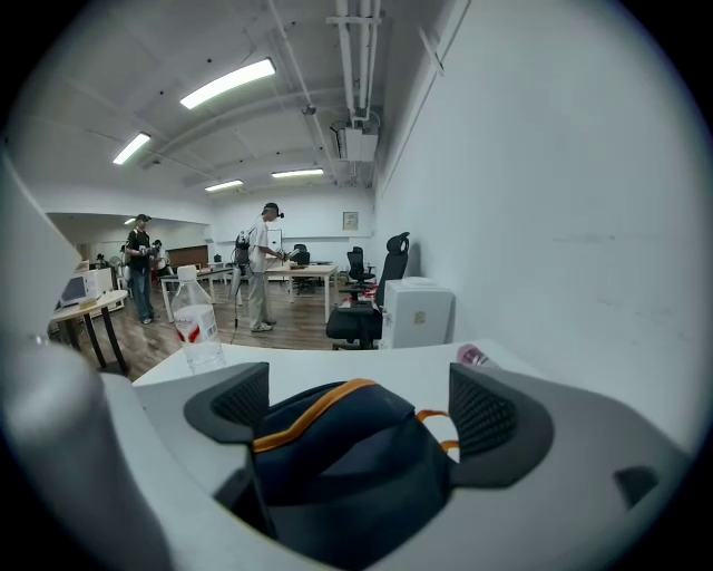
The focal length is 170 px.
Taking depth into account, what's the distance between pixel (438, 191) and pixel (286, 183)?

approximately 482.8 cm

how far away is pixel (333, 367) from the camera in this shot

approximately 33.8 cm

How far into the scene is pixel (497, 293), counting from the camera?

approximately 45.2 cm

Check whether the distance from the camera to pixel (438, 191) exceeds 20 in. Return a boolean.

true

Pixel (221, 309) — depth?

approximately 263.3 cm

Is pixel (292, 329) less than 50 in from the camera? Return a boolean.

false

